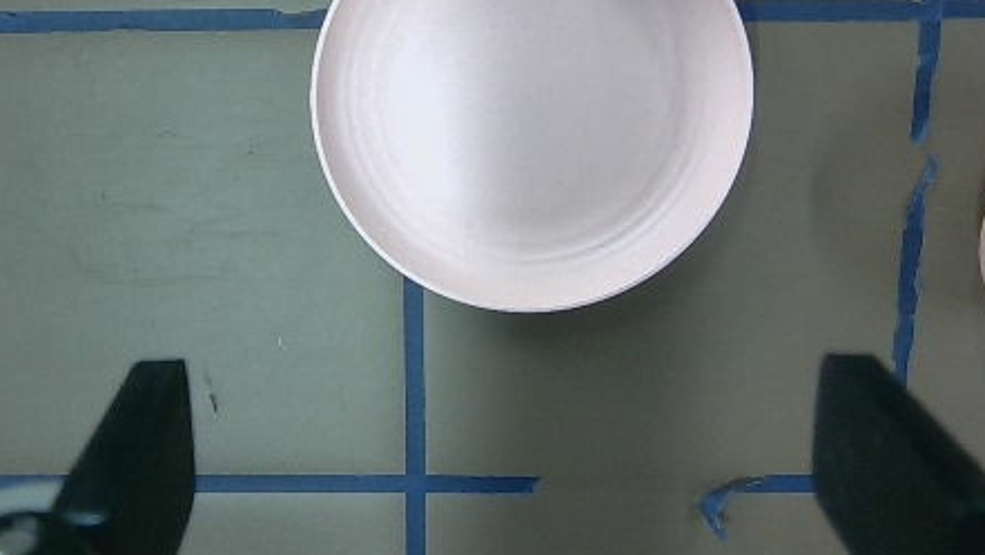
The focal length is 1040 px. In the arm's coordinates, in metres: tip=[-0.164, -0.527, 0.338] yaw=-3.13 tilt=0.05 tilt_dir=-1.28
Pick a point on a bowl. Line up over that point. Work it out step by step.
Bowl: at (533, 90)
Where the gripper would land: (477, 101)
Error right in the picture ≈ 0.027 m
Error up in the picture ≈ 0.006 m
Picture right, in the arm's axes = (cos(yaw), sin(yaw)) = (cos(-3.13), sin(-3.13)) = (-1.000, -0.012)
Picture up, in the arm's axes = (-sin(yaw), cos(yaw)) = (0.012, -1.000)
Move = error right · picture right + error up · picture up = 0.027 · (-1.000, -0.012) + 0.006 · (0.012, -1.000) = (-0.027, -0.006) m
Target = tip + move = (-0.164, -0.527) + (-0.027, -0.006) = (-0.191, -0.533) m
Distance to move = √((-0.027)² + (-0.006)²) = 0.028 m
Lined up before the move (within 0.02 m)? 0.028 ≥ 0.02, so no
